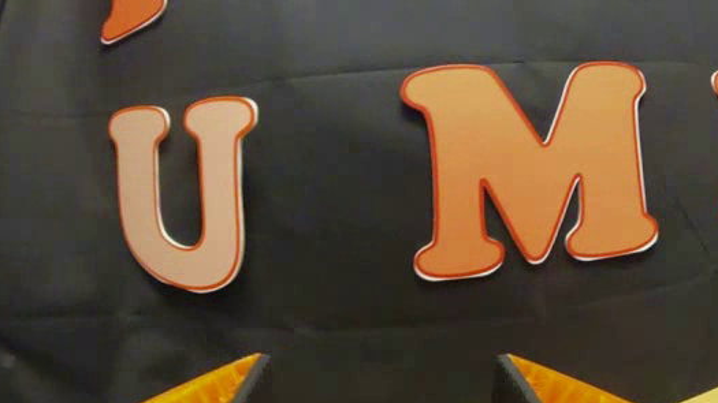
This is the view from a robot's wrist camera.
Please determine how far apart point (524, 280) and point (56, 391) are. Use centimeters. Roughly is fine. 73cm
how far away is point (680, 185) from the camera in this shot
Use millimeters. 484mm
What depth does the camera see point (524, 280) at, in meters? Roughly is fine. 0.49m
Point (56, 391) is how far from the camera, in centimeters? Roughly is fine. 52cm
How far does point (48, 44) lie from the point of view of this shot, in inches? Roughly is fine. 20in
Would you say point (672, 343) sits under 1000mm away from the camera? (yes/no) yes
